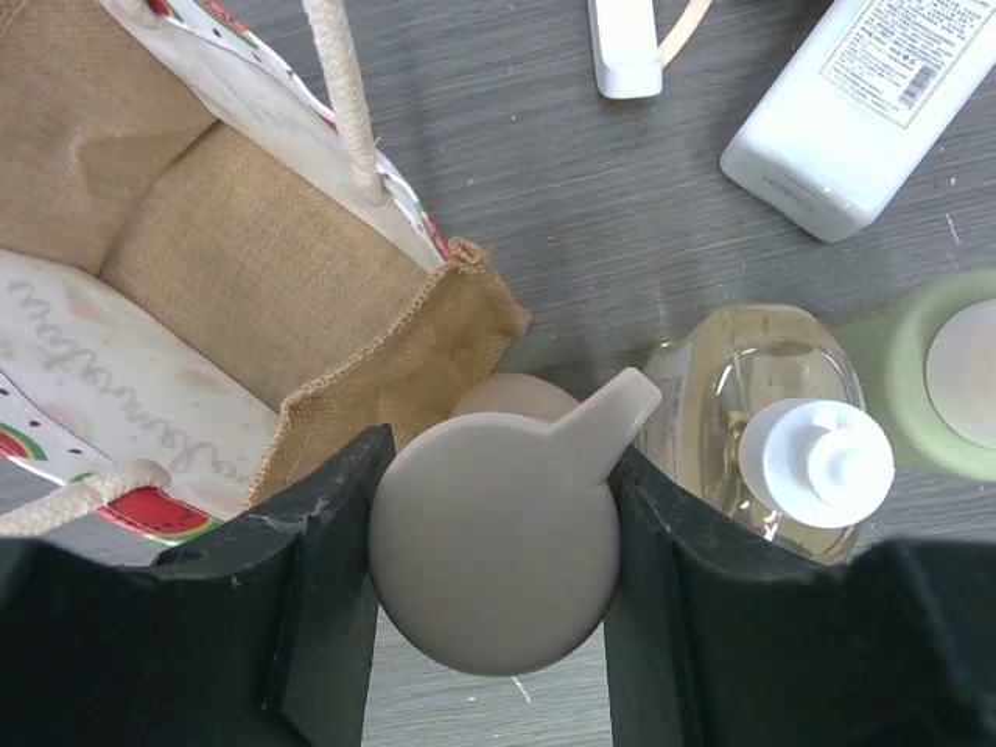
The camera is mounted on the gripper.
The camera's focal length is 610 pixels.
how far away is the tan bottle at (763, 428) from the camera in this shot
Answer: 5.9 inches
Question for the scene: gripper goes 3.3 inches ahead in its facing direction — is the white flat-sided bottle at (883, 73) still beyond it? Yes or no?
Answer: Yes
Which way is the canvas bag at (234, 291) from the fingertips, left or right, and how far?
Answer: 5.8 inches left
